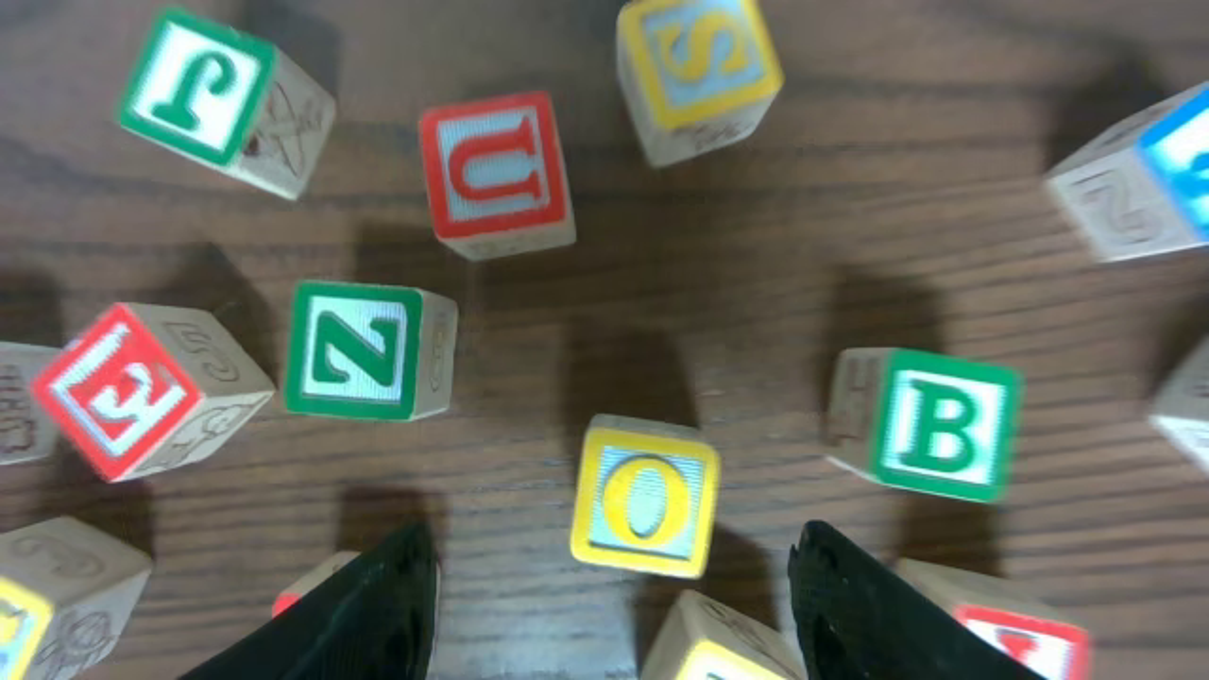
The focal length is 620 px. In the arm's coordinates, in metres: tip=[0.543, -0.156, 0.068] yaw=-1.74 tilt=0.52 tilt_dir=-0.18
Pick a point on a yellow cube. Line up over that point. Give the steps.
Yellow cube: pixel (648, 465)
Spot straight below the gripper: (603, 507)
Gap right in the image ≈ 0.010 m
Gap up in the image ≈ 0.009 m
Image right, in the arm's axes = (cos(yaw), sin(yaw)) = (cos(-1.74), sin(-1.74)) = (-0.168, -0.986)
Image up, in the arm's axes = (-sin(yaw), cos(yaw)) = (0.986, -0.168)
Move = gap right × image right + gap up × image up = 0.010 × (-0.168, -0.986) + 0.009 × (0.986, -0.168) = (0.007, -0.011) m
Goal = tip + move = (0.543, -0.156) + (0.007, -0.011) = (0.550, -0.167) m
Distance to move = √(0.007² + (-0.011)²) = 0.013 m
Lined up before moving (within 0.02 m)? 0.013 < 0.02, so yes
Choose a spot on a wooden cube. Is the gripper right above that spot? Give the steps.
Wooden cube: pixel (153, 388)
Spot straight below the gripper: (603, 507)
Gap right in the image ≈ -0.099 m
Gap up in the image ≈ 0.024 m
Image right, in the arm's axes = (cos(yaw), sin(yaw)) = (cos(-1.74), sin(-1.74)) = (-0.168, -0.986)
Image up, in the arm's axes = (-sin(yaw), cos(yaw)) = (0.986, -0.168)
Move = gap right × image right + gap up × image up = -0.099 × (-0.168, -0.986) + 0.024 × (0.986, -0.168) = (0.040, 0.094) m
Goal = tip + move = (0.543, -0.156) + (0.040, 0.094) = (0.583, -0.062) m
Distance to move = √(0.040² + 0.094²) = 0.102 m
Lined up (within 0.02 m)? 0.102 ≥ 0.02, so no
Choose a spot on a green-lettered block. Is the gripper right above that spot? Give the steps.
Green-lettered block: pixel (371, 331)
Spot straight below the gripper: (603, 507)
Gap right in the image ≈ -0.051 m
Gap up in the image ≈ 0.037 m
Image right, in the arm's axes = (cos(yaw), sin(yaw)) = (cos(-1.74), sin(-1.74)) = (-0.168, -0.986)
Image up, in the arm's axes = (-sin(yaw), cos(yaw)) = (0.986, -0.168)
Move = gap right × image right + gap up × image up = -0.051 × (-0.168, -0.986) + 0.037 × (0.986, -0.168) = (0.045, 0.044) m
Goal = tip + move = (0.543, -0.156) + (0.045, 0.044) = (0.588, -0.112) m
Distance to move = √(0.045² + 0.044²) = 0.063 m
Lined up (within 0.02 m)? 0.063 ≥ 0.02, so no
